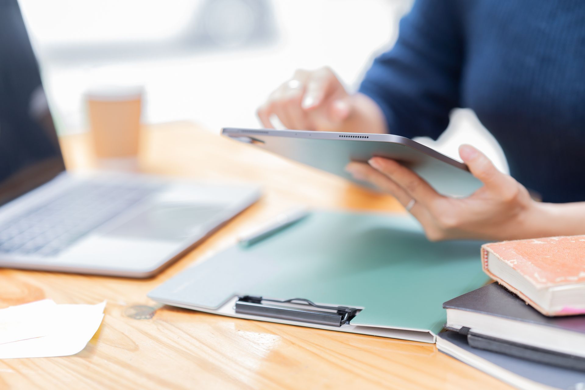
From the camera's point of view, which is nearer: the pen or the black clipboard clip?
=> The black clipboard clip is nearer the lens.
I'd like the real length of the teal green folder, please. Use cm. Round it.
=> Around 30 cm long.
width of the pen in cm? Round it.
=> roughly 1 cm
